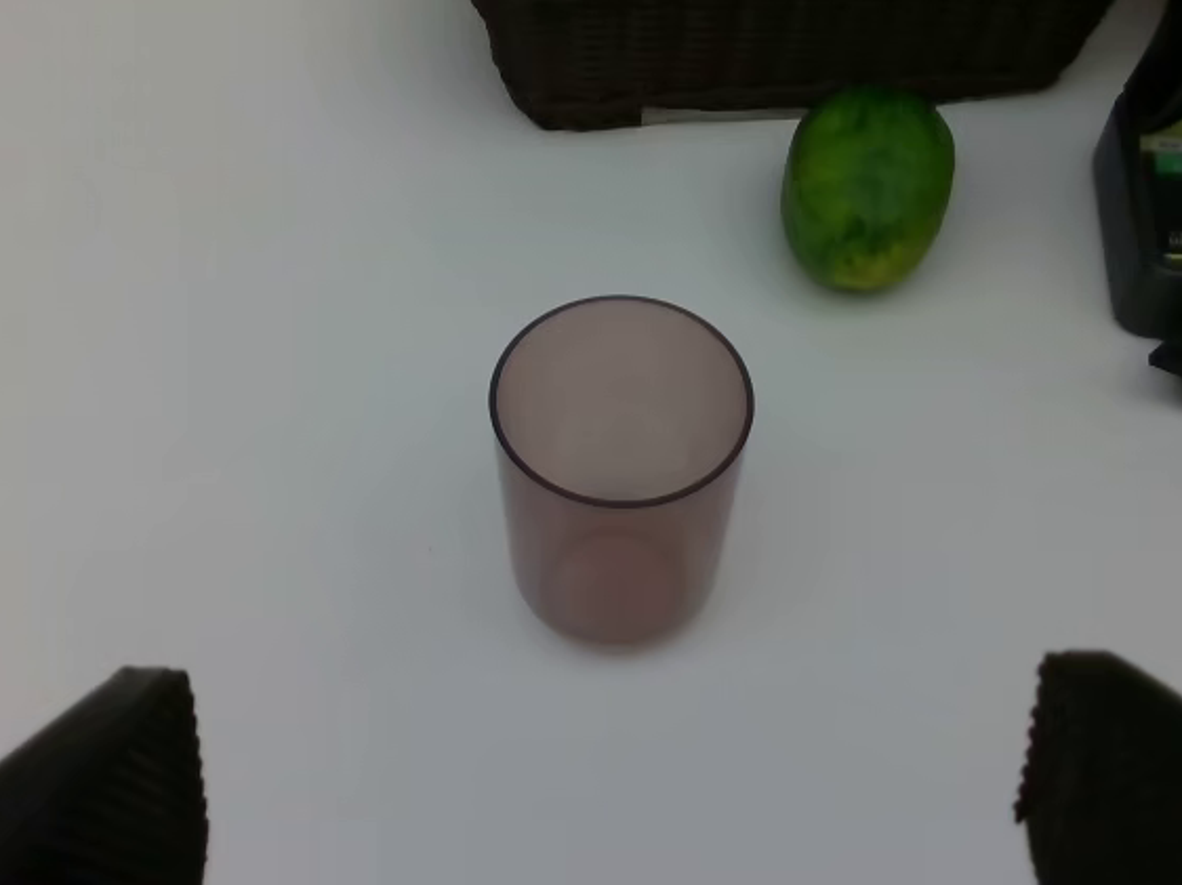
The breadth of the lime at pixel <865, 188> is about 5.9 cm.
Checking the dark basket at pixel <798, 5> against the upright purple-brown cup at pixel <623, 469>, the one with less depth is the upright purple-brown cup.
